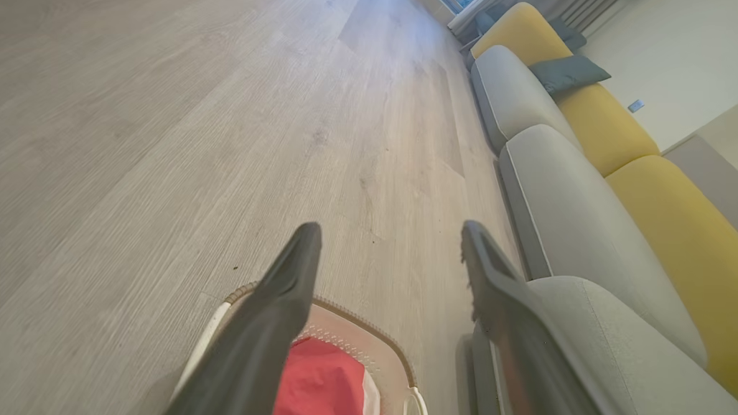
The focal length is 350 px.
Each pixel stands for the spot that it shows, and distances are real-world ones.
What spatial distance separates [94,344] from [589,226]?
4.483 ft

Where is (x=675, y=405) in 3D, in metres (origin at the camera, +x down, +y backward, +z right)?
(0.322, -0.520, 0.494)

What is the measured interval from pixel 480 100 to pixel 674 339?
185.2cm

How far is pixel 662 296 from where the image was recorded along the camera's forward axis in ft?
3.528

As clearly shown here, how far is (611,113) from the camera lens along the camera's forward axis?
7.096 feet

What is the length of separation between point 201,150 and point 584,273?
1181 mm

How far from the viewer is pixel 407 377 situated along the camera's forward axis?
53.1 cm

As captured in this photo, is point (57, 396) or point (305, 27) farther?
point (305, 27)

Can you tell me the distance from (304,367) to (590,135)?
2.408m

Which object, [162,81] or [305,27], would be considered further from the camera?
[305,27]

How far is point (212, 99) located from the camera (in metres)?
0.819

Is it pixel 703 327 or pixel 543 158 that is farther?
pixel 543 158

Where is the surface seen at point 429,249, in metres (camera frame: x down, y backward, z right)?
(0.125, -1.040, 0.179)

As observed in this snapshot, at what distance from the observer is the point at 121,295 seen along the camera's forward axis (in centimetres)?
50.6

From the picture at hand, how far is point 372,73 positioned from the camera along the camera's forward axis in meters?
1.530

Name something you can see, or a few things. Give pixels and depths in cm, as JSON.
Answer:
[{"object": "dark teal pillow", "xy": [567, 73], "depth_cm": 255.1}]

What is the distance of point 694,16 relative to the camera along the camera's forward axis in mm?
2389

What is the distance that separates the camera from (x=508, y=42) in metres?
2.808
